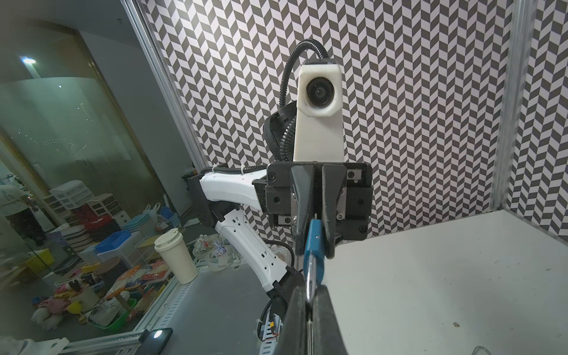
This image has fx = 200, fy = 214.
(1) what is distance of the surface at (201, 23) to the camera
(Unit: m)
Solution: 0.54 m
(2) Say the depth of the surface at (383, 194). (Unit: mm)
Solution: 730 mm
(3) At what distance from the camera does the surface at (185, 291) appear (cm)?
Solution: 72 cm
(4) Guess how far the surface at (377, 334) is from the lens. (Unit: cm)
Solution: 46 cm
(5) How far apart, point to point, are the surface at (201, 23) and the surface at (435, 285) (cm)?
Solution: 91 cm
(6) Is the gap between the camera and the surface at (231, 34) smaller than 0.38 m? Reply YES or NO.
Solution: NO
